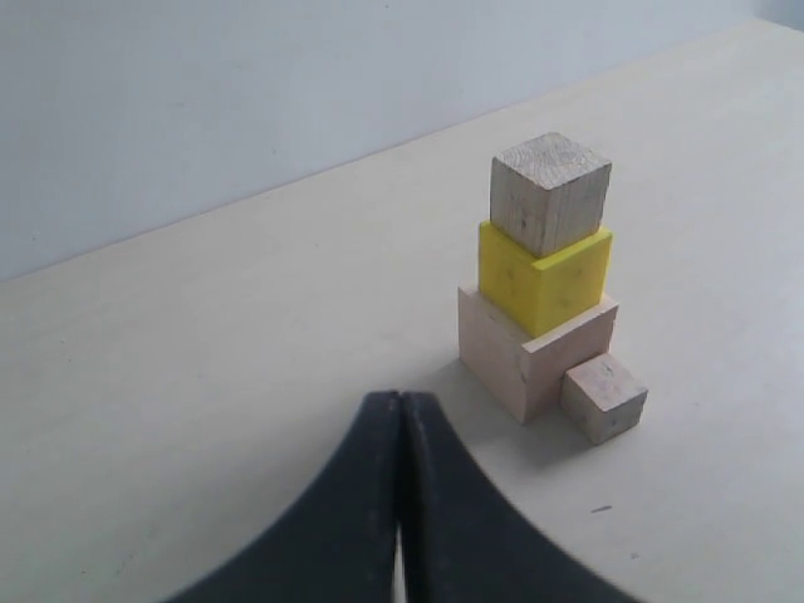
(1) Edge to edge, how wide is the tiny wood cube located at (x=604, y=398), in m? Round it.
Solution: around 0.05 m
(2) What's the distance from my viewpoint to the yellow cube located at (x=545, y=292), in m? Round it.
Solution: around 0.35 m
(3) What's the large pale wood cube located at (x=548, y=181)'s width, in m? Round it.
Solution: around 0.06 m
